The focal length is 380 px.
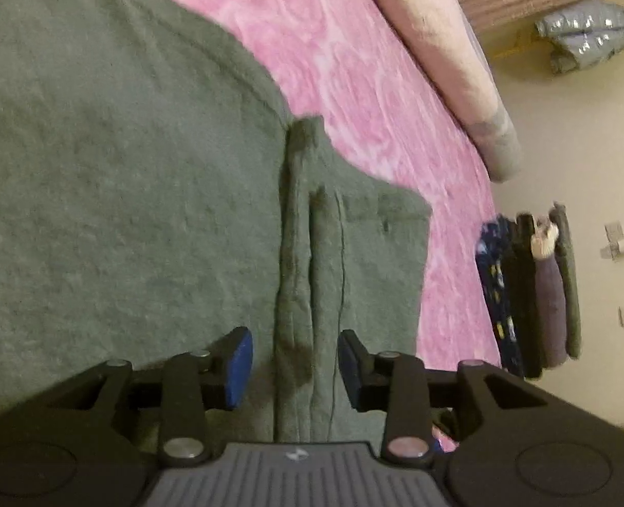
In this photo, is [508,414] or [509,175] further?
[509,175]

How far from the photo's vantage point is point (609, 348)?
4.179 feet

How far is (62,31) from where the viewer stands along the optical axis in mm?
104

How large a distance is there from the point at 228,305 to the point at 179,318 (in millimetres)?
26

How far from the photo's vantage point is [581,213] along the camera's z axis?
1.507m

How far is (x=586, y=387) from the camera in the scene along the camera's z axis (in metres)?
1.293

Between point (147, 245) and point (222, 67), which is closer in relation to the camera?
point (147, 245)

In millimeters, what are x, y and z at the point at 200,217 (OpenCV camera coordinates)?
(-45, -15, 150)

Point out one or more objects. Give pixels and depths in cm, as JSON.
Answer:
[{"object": "grey-green garment", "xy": [88, 184], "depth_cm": 11.1}, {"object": "hanging clothes", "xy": [530, 287], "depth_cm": 63.1}, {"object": "silvery jacket", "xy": [587, 35], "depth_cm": 133.7}, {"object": "pink rose-patterned blanket", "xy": [355, 71], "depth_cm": 37.5}]

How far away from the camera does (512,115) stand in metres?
1.831

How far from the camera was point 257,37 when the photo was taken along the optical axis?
24.0 cm

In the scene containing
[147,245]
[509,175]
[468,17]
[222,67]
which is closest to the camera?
[147,245]

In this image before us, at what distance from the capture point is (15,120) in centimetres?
8.9

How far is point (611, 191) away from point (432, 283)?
5.553 feet

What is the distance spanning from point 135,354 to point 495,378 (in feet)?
0.357

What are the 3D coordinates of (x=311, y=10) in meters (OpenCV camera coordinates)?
(0.001, -0.239, 0.327)

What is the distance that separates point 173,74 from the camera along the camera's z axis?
0.150 m

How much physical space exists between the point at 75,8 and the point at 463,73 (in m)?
0.761
